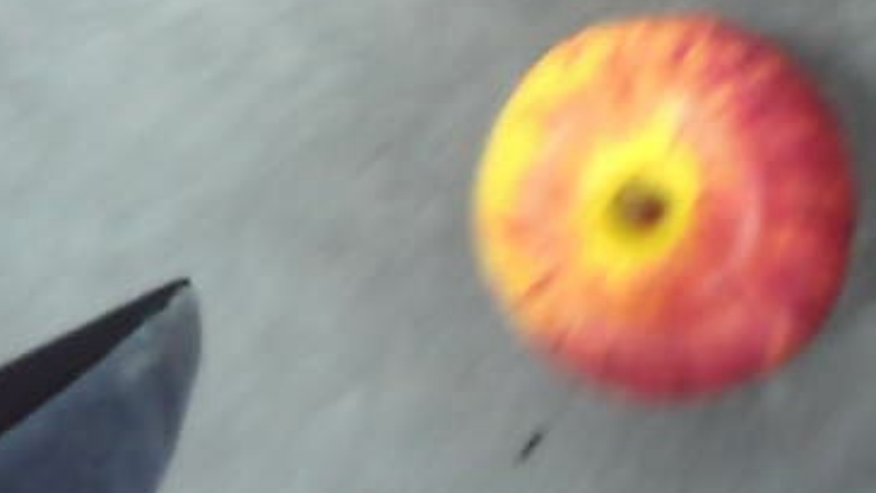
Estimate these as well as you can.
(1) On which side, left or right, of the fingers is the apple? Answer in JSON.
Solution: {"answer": "right"}
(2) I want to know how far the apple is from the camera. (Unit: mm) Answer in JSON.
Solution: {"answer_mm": 188}
